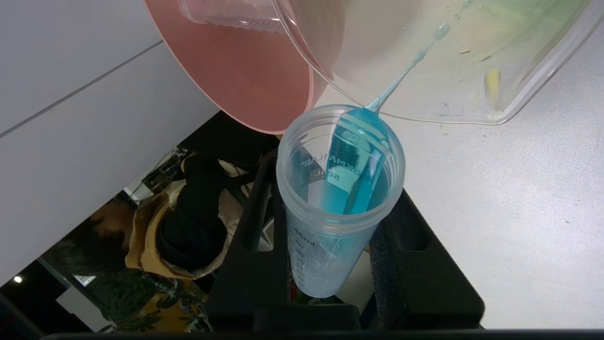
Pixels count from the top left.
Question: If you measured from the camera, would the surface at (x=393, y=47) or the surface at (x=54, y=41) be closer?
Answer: surface at (x=393, y=47)

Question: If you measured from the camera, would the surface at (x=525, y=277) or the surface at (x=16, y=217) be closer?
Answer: surface at (x=525, y=277)

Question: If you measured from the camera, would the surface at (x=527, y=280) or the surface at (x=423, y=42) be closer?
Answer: surface at (x=423, y=42)

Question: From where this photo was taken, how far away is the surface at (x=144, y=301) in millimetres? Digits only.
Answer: 2068

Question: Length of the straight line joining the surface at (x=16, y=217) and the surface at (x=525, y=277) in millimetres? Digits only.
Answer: 576

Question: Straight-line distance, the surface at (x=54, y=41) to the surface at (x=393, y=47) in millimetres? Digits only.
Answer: 281

